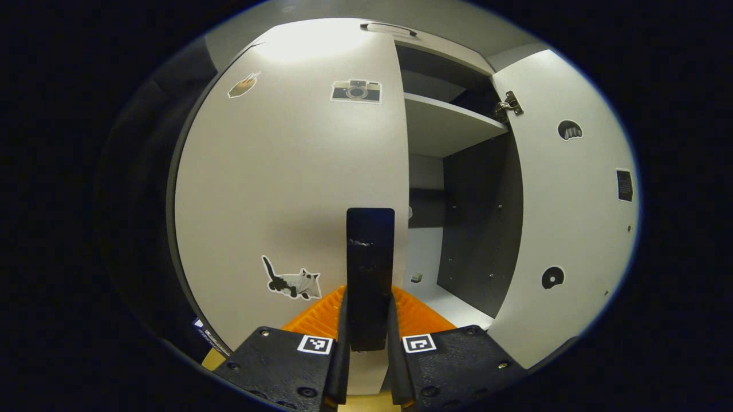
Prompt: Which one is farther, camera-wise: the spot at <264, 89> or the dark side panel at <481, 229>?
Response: It's the dark side panel at <481, 229>.

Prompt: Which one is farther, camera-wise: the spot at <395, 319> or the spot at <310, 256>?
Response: It's the spot at <310, 256>.

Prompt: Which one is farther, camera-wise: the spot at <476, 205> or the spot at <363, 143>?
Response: It's the spot at <476, 205>.

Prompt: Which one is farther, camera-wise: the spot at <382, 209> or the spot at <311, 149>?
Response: It's the spot at <311, 149>.

